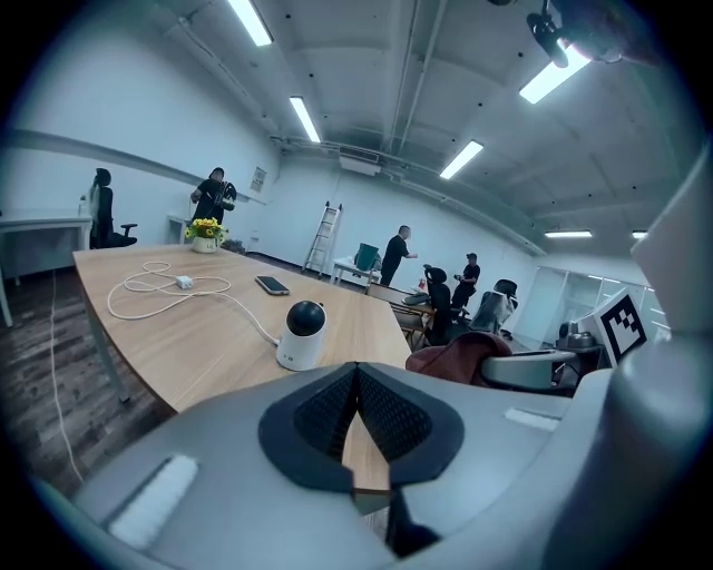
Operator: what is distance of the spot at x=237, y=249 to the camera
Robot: 11.0 feet
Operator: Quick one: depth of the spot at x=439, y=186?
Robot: 11.7 feet
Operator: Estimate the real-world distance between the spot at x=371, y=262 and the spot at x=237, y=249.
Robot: 10.8 feet
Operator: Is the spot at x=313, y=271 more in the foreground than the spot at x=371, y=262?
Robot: no
